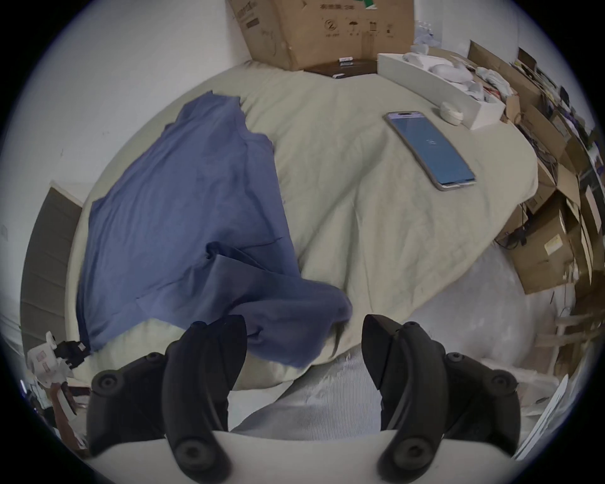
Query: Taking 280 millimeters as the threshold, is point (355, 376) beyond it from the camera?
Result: No
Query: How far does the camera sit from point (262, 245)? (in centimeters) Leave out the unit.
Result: 17
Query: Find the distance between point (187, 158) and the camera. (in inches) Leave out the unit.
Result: 10
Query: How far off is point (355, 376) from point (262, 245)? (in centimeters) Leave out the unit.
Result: 15
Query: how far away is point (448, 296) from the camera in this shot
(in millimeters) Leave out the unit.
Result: 122
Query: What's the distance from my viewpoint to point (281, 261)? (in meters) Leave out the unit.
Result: 0.16
